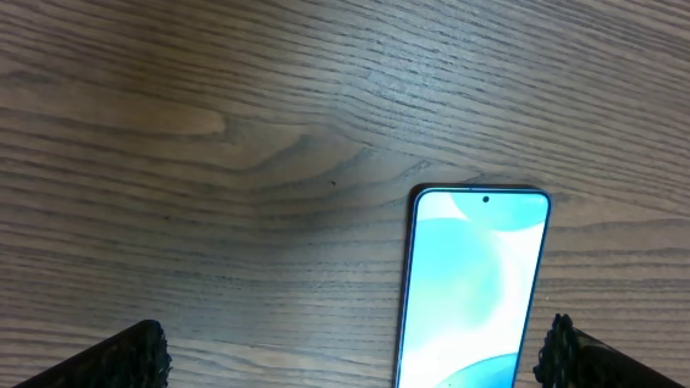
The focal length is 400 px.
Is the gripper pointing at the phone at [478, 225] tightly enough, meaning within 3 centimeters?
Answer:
No.
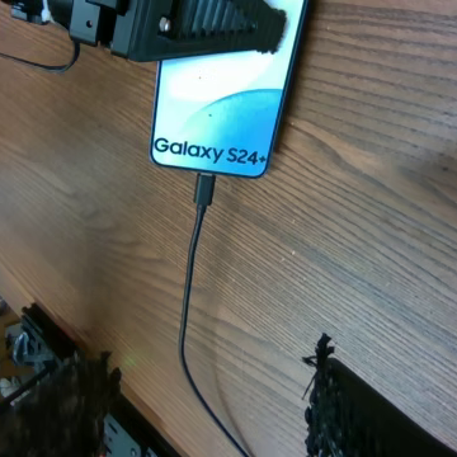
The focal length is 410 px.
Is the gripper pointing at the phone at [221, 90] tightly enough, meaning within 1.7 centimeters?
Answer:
No.
